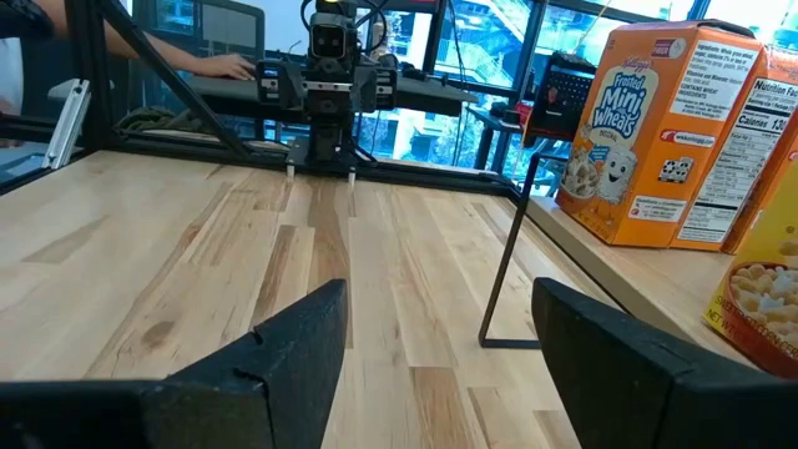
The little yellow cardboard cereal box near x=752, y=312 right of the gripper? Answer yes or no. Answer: yes
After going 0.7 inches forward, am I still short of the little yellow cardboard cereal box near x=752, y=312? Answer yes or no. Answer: yes
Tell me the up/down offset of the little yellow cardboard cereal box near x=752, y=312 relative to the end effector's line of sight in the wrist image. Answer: down 1.3 inches
